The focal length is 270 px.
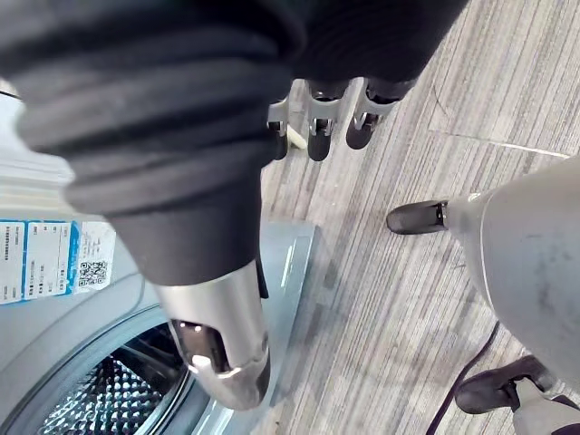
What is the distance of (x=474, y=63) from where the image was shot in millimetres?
554

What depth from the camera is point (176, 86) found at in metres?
0.043

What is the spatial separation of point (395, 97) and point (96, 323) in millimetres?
303

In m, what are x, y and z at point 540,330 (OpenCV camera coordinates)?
(0.115, 0.046, 0.121)

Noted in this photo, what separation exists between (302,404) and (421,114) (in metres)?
0.781

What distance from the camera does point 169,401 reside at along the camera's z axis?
1.491 ft

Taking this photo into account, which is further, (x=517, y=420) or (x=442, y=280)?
(x=442, y=280)

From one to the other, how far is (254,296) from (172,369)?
48.4 centimetres

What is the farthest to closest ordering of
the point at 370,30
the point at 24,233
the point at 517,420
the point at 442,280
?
the point at 442,280 > the point at 517,420 > the point at 24,233 > the point at 370,30

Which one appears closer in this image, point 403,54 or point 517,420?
point 403,54

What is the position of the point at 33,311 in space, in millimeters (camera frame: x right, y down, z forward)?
(-195, 65, 212)

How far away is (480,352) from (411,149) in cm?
45.2

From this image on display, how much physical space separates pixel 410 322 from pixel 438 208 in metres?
0.266

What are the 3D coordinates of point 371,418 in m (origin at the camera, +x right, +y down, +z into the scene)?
(0.213, 0.462, 0.664)

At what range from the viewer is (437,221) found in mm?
539

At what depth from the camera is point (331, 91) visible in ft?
0.389

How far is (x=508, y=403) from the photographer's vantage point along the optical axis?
508 millimetres

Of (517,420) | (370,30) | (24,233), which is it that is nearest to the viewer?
(370,30)

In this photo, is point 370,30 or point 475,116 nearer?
point 370,30

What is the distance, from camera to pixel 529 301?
124 mm

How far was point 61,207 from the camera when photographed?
21.2cm

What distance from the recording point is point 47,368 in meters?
0.231

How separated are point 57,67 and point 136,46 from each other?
12 mm
